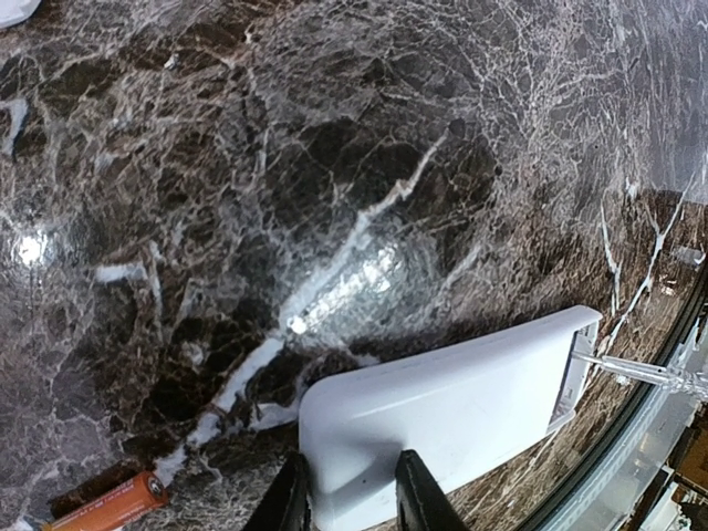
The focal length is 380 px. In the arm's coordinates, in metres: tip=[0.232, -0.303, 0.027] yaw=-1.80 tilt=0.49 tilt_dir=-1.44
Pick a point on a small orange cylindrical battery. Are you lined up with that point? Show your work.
Small orange cylindrical battery: pixel (141, 495)
Spot straight below the gripper: (353, 468)
Offset right in the picture ≈ -0.056 m
Offset up in the picture ≈ 0.001 m
Picture right, in the arm's axes = (cos(yaw), sin(yaw)) = (cos(-1.80), sin(-1.80)) = (-0.227, -0.974)
Picture up, in the arm's axes = (-sin(yaw), cos(yaw)) = (0.974, -0.227)
Move = offset right × picture right + offset up × picture up = -0.056 × (-0.227, -0.974) + 0.001 × (0.974, -0.227) = (0.014, 0.054) m
New position = tip + move = (0.232, -0.303) + (0.014, 0.054) = (0.246, -0.249) m
Length of the move = √(0.014² + 0.054²) = 0.056 m
Lined up (within 0.02 m)? 0.056 ≥ 0.02, so no
